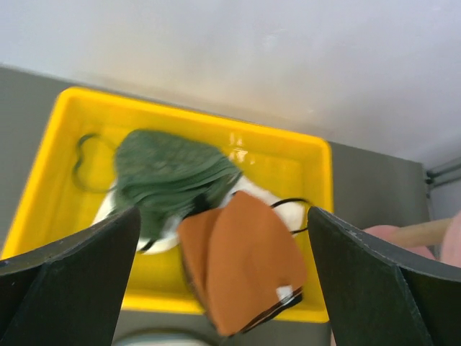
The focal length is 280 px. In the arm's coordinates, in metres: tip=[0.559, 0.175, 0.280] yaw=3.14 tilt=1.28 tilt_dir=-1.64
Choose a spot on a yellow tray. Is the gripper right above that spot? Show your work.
Yellow tray: pixel (58, 138)
Where the gripper would land: (191, 251)
Offset right in the image ~ -0.165 m
Offset up in the image ~ 0.138 m
Image right, in the arm's axes = (cos(yaw), sin(yaw)) = (cos(3.14), sin(3.14)) = (-1.000, 0.002)
Image up, in the arm's axes = (-sin(yaw), cos(yaw)) = (-0.002, -1.000)
Move = offset right * image right + offset up * image up = -0.165 * (-1.000, 0.002) + 0.138 * (-0.002, -1.000) = (0.165, -0.138) m
Target = tip + move = (0.559, 0.175) + (0.165, -0.138) = (0.724, 0.037) m
Length of the move = sqrt(0.165**2 + (-0.138)**2) = 0.215 m
Lined up (within 0.02 m)? 0.215 >= 0.02, so no
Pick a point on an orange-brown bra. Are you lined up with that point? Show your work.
Orange-brown bra: pixel (245, 267)
Where the gripper would land: (191, 251)
Offset right in the image ~ 0.057 m
Offset up in the image ~ -0.014 m
Image right, in the arm's axes = (cos(yaw), sin(yaw)) = (cos(3.14), sin(3.14)) = (-1.000, 0.002)
Image up, in the arm's axes = (-sin(yaw), cos(yaw)) = (-0.002, -1.000)
Move = offset right * image right + offset up * image up = 0.057 * (-1.000, 0.002) + (-0.014) * (-0.002, -1.000) = (-0.057, 0.014) m
Target = tip + move = (0.559, 0.175) + (-0.057, 0.014) = (0.502, 0.189) m
Length of the move = sqrt((-0.057)**2 + 0.014**2) = 0.059 m
Lined up (within 0.02 m)? 0.059 >= 0.02, so no
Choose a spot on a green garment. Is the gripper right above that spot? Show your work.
Green garment: pixel (169, 174)
Where the gripper would land: (191, 251)
Offset right in the image ~ -0.027 m
Offset up in the image ~ 0.087 m
Image right, in the arm's axes = (cos(yaw), sin(yaw)) = (cos(3.14), sin(3.14)) = (-1.000, 0.002)
Image up, in the arm's axes = (-sin(yaw), cos(yaw)) = (-0.002, -1.000)
Move = offset right * image right + offset up * image up = -0.027 * (-1.000, 0.002) + 0.087 * (-0.002, -1.000) = (0.027, -0.087) m
Target = tip + move = (0.559, 0.175) + (0.027, -0.087) = (0.586, 0.088) m
Length of the move = sqrt(0.027**2 + (-0.087)**2) = 0.091 m
Lined up (within 0.02 m)? 0.091 >= 0.02, so no
